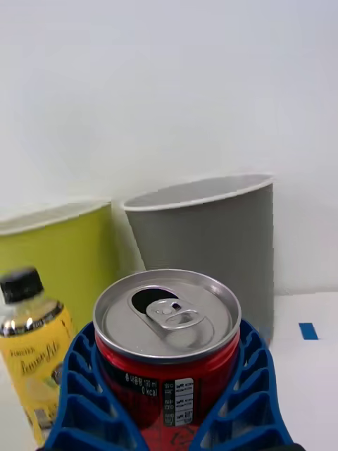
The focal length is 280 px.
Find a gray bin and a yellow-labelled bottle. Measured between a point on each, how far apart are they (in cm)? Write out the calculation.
Gray bin: pixel (232, 230), depth ≈ 29.3 cm
Yellow-labelled bottle: pixel (34, 340), depth ≈ 22.7 cm
Difference in the image plane ≈ 20.0 cm
Depth difference = 29.3 - 22.7 = 6.6 cm
Total distance = sqrt(difference in the image plane^2 + depth difference^2) = sqrt(20.0^2 + 6.6^2) = 21.1 cm
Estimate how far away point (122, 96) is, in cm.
44.7
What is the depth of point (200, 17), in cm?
39.3
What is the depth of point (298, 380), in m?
0.326
